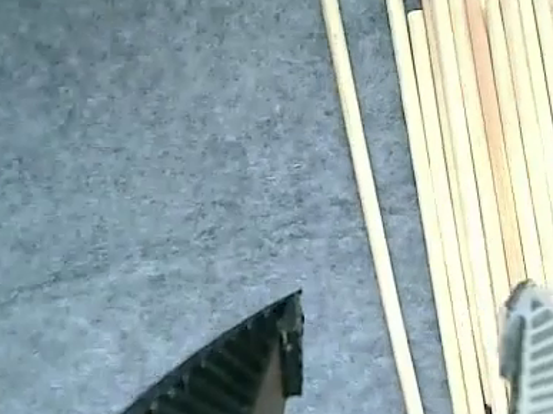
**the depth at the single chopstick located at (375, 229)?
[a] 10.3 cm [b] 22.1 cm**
b

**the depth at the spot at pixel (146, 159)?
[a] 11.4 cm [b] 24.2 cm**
b

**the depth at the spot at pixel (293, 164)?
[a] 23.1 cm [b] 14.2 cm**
a

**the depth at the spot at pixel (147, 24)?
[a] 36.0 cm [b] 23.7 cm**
b

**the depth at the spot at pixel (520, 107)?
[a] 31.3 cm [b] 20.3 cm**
b

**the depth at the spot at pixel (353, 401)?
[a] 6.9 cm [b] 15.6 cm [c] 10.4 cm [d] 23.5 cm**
d

